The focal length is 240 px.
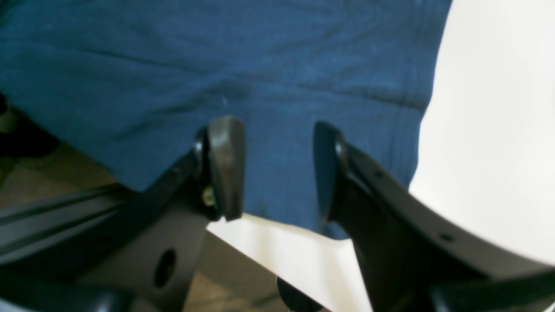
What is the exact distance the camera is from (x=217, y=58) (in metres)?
0.177

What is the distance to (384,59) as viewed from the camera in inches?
6.93

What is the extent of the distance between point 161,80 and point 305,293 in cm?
19.5

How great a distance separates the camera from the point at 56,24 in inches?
7.02

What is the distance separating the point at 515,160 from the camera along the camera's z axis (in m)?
0.178

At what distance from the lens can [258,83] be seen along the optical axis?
177 mm

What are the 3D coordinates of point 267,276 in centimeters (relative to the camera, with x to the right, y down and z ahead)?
(-4.3, 47.9, 94.4)

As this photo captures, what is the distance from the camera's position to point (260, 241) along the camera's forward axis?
7.05 inches

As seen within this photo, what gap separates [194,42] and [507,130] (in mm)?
245

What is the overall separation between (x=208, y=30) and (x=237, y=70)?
1.47 inches

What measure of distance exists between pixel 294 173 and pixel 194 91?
9.7 centimetres

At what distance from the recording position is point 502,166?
17.9cm

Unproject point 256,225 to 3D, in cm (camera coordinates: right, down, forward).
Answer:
(-1.7, 5.2, 17.9)

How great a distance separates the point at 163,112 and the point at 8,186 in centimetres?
131.9

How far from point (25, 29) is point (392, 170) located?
0.301m

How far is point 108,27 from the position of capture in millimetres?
177

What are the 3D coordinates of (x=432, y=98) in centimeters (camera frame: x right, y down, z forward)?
(11.5, -4.4, 17.7)

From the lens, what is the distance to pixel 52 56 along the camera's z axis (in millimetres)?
180
